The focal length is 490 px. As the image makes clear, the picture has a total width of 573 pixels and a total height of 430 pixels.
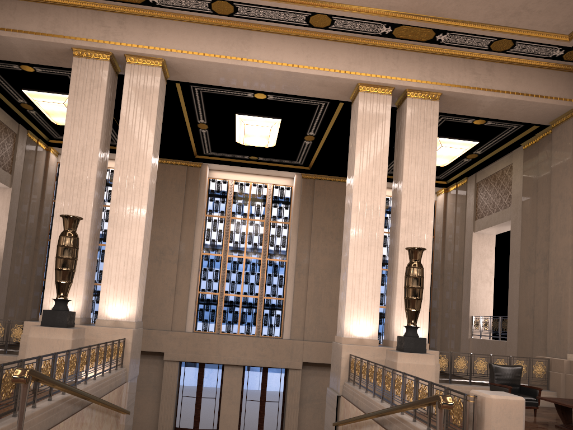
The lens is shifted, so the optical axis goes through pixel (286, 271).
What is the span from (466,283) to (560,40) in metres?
7.50

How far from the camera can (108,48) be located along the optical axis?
31.7 feet

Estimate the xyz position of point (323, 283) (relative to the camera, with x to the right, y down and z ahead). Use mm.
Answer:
(1257, 385, 16651)

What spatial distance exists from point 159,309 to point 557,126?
40.1 feet

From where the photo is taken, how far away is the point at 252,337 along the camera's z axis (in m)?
15.9

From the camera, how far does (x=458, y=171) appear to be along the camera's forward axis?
15862mm

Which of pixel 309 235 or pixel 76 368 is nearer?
pixel 76 368

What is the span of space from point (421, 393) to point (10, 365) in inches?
290

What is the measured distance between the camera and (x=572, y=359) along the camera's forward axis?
996 centimetres

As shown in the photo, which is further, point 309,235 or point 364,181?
point 309,235

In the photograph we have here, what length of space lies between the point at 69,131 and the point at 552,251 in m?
10.5

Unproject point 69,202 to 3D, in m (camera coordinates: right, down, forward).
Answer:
(-4.19, -1.33, 9.49)

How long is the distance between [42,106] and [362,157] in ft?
27.6

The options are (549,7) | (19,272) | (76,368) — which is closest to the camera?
(76,368)

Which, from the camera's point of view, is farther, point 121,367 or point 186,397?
point 186,397

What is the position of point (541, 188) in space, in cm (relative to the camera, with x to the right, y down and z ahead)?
(613, -200, 1185)

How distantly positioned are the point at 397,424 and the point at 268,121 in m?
8.94

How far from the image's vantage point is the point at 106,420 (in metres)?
7.71

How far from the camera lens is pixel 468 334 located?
592 inches

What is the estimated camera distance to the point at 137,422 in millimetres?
15961

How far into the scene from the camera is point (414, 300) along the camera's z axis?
8.57m

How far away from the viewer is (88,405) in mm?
6705

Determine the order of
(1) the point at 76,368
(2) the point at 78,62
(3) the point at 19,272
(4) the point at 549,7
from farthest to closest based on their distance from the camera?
1. (3) the point at 19,272
2. (2) the point at 78,62
3. (4) the point at 549,7
4. (1) the point at 76,368
